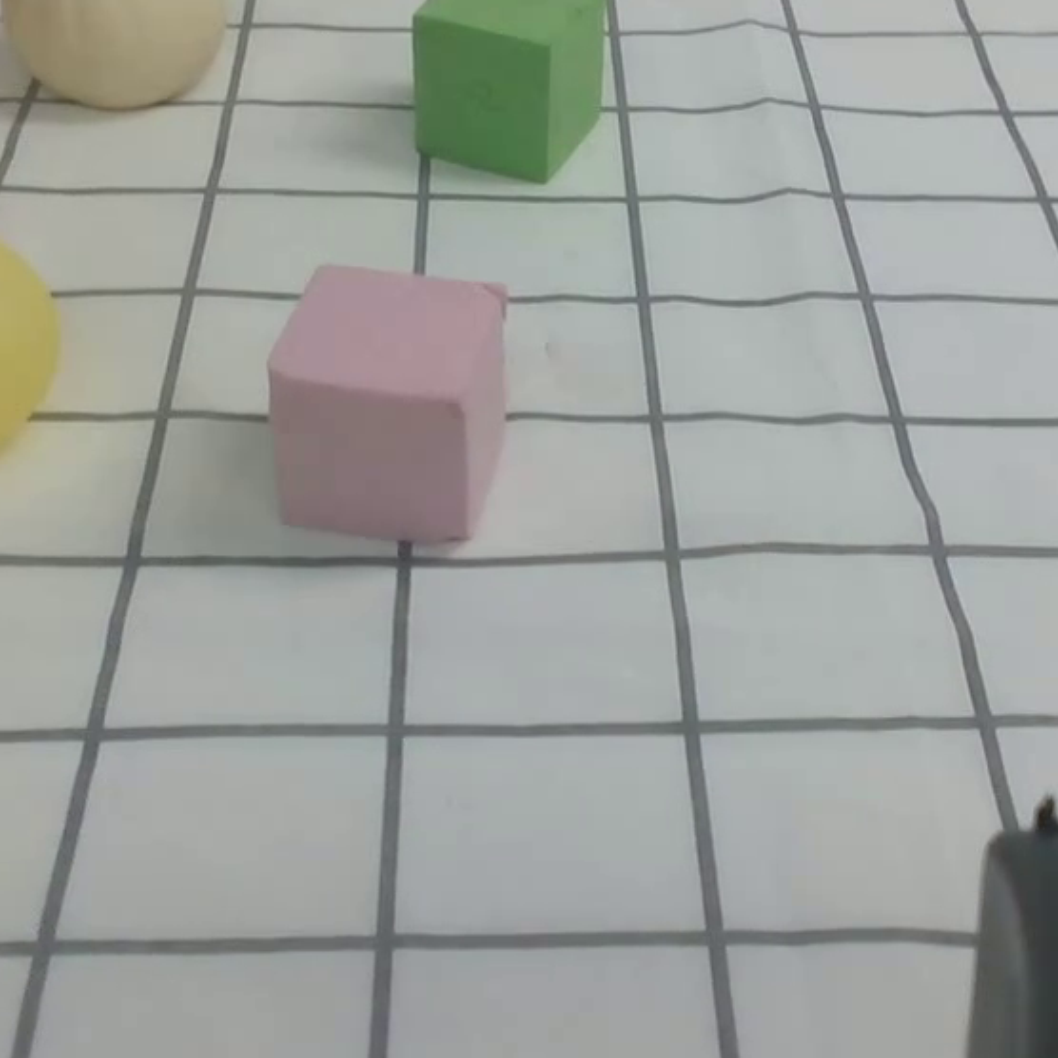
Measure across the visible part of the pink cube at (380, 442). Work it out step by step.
Real span ≈ 4.6 cm
Edges: (370, 535), (399, 274)
Apparent span = √((399 - 370)² + (535 - 274)²) = 263 px
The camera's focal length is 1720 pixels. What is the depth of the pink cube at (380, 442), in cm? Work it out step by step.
Distance from the camera = focal length × real span / apparent span = 1720 × 4.6 / 263 = 30.1 cm
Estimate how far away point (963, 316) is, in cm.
36.0
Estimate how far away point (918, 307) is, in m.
0.362
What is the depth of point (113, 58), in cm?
39.8
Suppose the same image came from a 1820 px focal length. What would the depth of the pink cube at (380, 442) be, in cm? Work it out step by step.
Distance from the camera = focal length × real span / apparent span = 1820 × 4.6 / 263 = 31.8 cm
